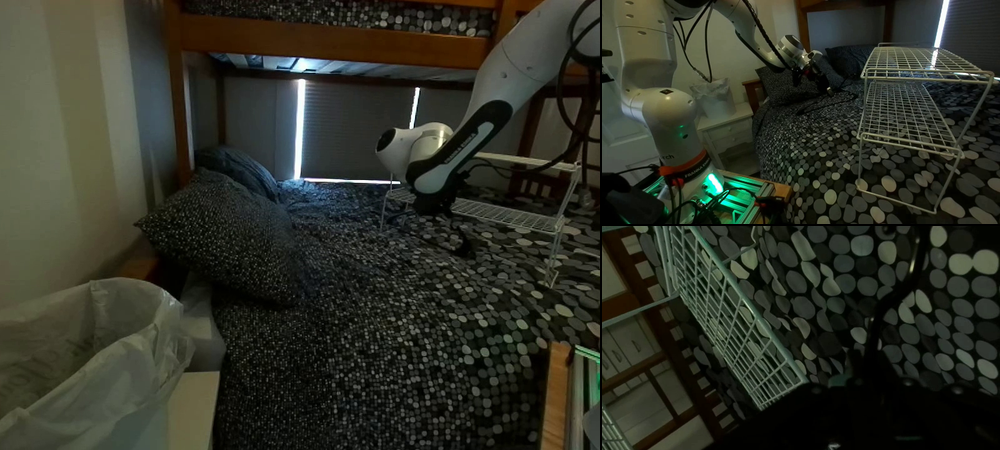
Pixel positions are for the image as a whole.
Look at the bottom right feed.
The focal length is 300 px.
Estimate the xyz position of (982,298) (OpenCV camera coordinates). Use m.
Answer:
(0.168, -0.036, 0.270)

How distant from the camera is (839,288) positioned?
43.3cm

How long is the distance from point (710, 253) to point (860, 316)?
0.23 meters

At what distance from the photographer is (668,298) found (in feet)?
1.66

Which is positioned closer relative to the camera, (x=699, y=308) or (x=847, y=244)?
(x=847, y=244)

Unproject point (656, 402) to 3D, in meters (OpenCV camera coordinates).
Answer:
(-1.019, 0.460, 2.146)

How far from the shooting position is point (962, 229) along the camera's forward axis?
0.26 meters

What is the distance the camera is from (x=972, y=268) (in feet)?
0.87

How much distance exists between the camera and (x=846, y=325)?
0.46 metres

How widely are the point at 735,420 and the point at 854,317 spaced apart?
47.64 inches

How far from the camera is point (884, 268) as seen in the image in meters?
0.38

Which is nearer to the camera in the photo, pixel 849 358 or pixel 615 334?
pixel 849 358

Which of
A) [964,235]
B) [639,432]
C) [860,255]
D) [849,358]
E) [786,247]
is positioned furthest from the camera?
[639,432]

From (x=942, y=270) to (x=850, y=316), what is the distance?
175 millimetres

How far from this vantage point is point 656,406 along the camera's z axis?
2128 mm

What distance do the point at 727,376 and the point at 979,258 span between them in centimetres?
108.1

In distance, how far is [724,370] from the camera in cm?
119.0
